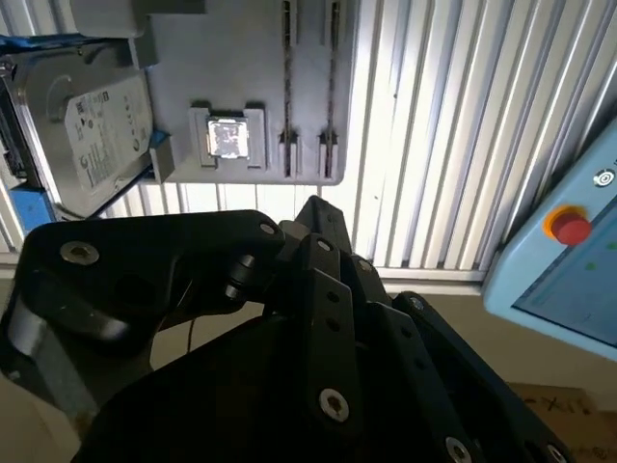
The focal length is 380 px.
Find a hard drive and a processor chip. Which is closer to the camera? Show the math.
Hard drive: pixel (75, 124), depth ≈ 23.0 cm
Processor chip: pixel (228, 134), depth ≈ 33.2 cm
Comparison: 23.0 < 33.2
Answer: hard drive
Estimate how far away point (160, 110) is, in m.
0.33
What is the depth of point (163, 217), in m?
0.09
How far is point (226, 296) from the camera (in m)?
0.10
